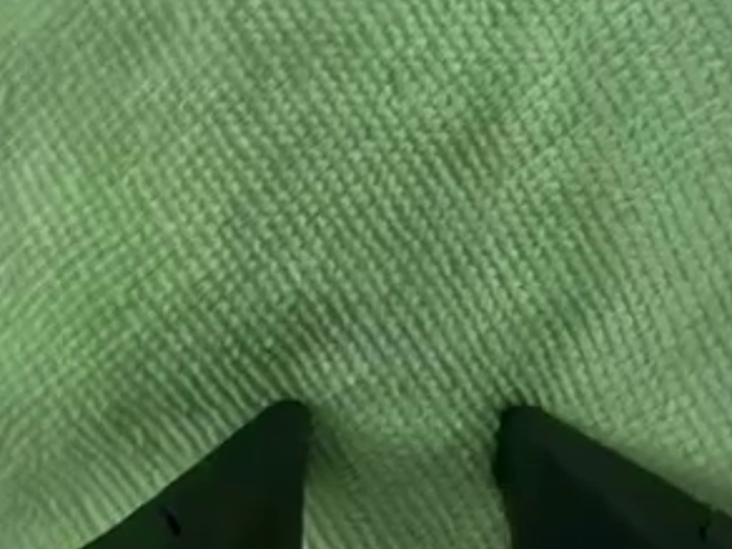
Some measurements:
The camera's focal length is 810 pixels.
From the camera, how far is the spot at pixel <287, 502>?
about 0.085 metres
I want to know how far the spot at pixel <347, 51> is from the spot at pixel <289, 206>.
about 0.020 metres
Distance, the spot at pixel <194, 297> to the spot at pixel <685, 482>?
about 0.067 metres
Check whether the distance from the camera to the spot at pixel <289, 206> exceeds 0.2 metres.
nope
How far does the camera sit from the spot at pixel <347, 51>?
about 0.101 metres
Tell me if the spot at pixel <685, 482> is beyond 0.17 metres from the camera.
nope
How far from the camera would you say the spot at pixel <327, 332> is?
about 0.105 metres
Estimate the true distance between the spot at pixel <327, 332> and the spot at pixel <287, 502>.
about 0.026 metres
